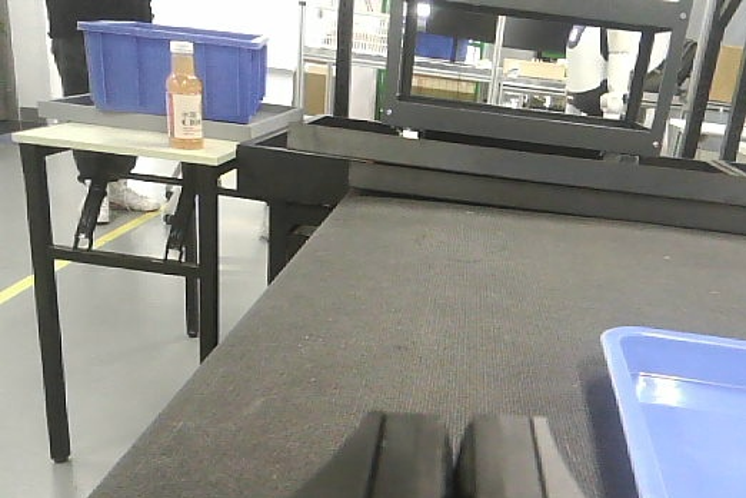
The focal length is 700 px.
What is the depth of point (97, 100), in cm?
148.9
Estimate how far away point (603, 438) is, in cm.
43.0
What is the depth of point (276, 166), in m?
1.15
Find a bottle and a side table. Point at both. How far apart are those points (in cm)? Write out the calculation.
Bottle: pixel (183, 95), depth ≈ 133.5 cm
Side table: pixel (86, 139), depth ≈ 137.5 cm
Offset across the image ≈ 21.5 cm
Depth offset = 137.5 - 133.5 = 4.0 cm
Straight-line distance = sqrt(offset across the image^2 + depth offset^2) = sqrt(21.5^2 + 4.0^2) = 21.9 cm
